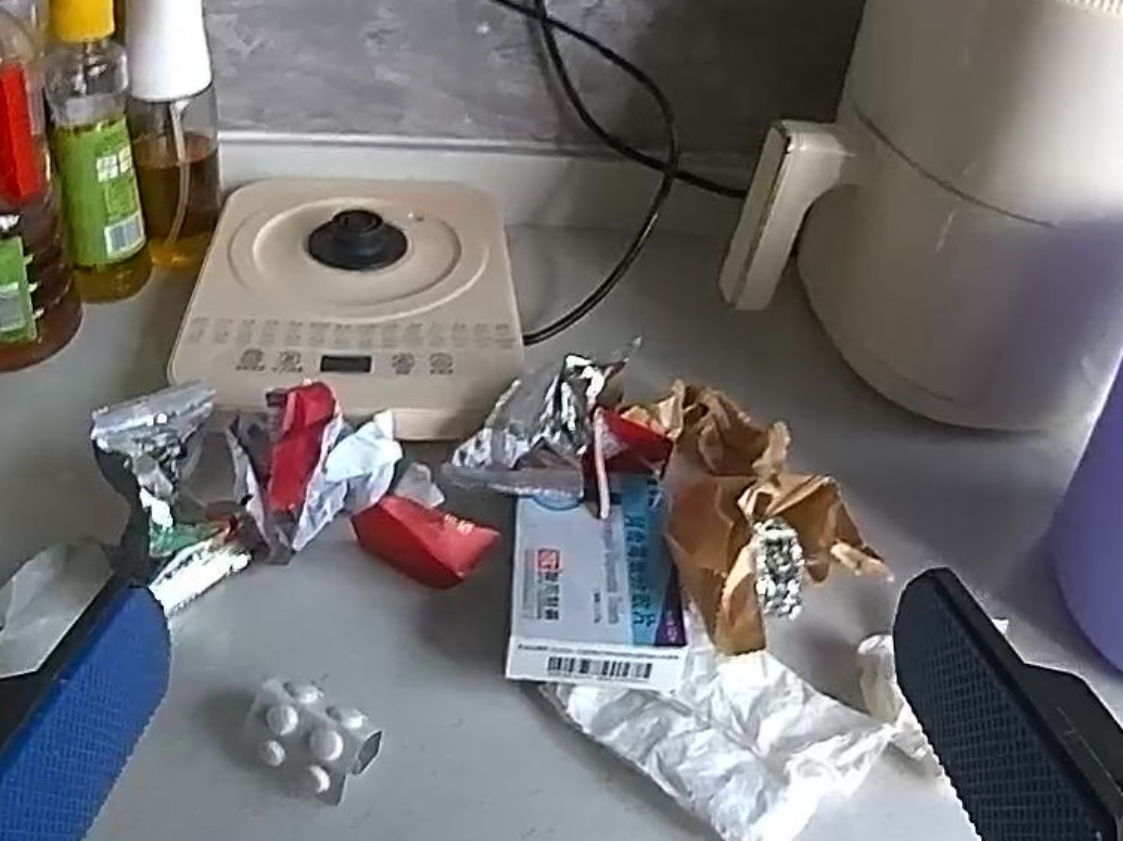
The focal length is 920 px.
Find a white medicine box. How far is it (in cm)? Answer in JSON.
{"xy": [596, 603], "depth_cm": 32.0}
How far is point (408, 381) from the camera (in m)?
0.417
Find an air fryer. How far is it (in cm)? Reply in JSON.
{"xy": [1006, 179], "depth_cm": 38.6}
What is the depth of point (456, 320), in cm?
46.1
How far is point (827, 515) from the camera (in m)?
0.366
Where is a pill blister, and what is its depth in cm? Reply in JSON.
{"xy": [313, 737], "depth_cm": 27.4}
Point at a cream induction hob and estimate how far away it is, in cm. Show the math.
Location: (358, 305)
Edge pixels: (200, 267), (519, 313)
Apparent span = √((519 - 200)² + (313 - 267)²) = 322 px
Physical span ≈ 17.6 cm
Distance from the camera = focal length × physical span / apparent span = 920 × 17.6 / 322 = 50.3 cm
